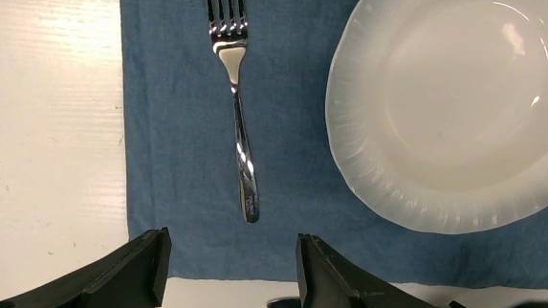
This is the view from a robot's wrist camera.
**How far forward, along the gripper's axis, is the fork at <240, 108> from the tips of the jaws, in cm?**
Approximately 14.7 cm.

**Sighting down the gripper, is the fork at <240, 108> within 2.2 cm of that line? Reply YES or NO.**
NO.

